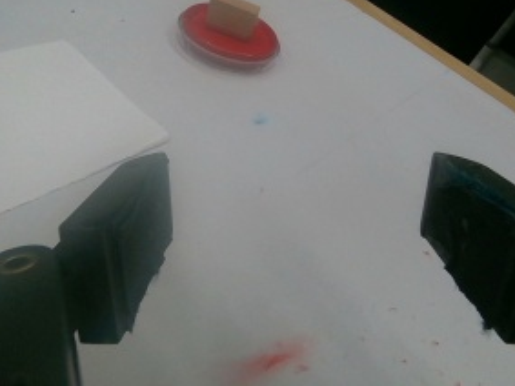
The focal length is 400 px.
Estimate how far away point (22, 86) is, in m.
0.217
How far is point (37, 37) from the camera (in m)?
0.249
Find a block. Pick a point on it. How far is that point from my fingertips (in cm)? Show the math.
Where the fingertips would meet: pixel (298, 190), depth ≈ 11.2 cm
Block: pixel (233, 11), depth ≈ 28.3 cm
Forward = object depth - fingertip depth = 28.3 - 11.2 = 17.1 cm
Right of the fingertips ≈ -3.2 cm
Down from the fingertips ≈ -11.8 cm
Distance = √(forward² + right² + down²) = √(17.1² + (-3.2)² + (-11.8)²) = 21.0 cm
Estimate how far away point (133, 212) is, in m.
0.075
